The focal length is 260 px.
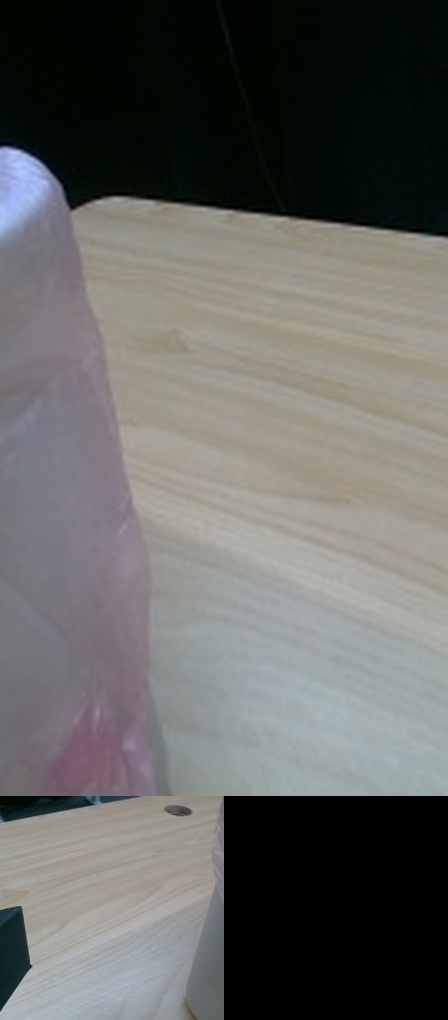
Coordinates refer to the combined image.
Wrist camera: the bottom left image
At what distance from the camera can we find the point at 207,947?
0.142m

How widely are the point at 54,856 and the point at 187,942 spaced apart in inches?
7.97

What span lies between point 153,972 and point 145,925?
0.174 ft

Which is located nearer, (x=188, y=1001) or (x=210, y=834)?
(x=188, y=1001)

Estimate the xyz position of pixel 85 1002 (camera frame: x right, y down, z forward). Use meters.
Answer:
(-0.019, 0.069, 0.190)

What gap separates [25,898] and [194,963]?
7.38 inches

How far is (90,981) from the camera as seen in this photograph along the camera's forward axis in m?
0.204

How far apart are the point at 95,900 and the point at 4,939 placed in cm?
19.5

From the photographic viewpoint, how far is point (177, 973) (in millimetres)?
207

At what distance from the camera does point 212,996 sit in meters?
0.153

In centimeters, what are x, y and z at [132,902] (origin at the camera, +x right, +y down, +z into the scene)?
(2.2, -0.6, 27.4)

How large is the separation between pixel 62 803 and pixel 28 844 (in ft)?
6.508

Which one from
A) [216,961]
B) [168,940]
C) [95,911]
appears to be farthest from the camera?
[95,911]

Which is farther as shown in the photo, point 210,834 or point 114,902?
point 210,834

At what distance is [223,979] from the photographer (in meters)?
0.135

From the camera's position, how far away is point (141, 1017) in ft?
0.596

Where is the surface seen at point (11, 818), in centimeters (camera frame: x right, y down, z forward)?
(-72.9, -65.5, 196.6)

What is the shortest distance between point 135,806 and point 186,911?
0.280 m

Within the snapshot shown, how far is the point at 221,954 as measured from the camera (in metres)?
0.129

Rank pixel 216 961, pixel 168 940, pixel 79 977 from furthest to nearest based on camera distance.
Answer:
pixel 168 940 > pixel 79 977 > pixel 216 961

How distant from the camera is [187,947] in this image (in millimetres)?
228

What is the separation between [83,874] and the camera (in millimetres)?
310

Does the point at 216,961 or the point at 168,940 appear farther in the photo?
the point at 168,940
